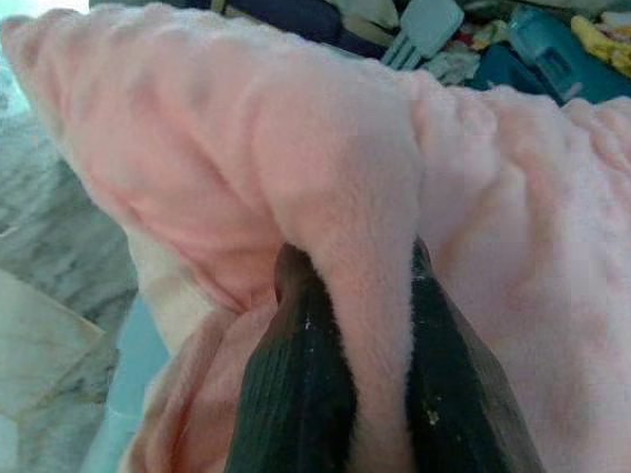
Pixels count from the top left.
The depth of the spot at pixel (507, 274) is 111 mm.
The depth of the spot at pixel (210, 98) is 99 mm.
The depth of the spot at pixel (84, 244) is 1004 mm.
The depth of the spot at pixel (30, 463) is 735 mm.
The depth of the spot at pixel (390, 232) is 64 mm.
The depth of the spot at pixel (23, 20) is 149 mm.
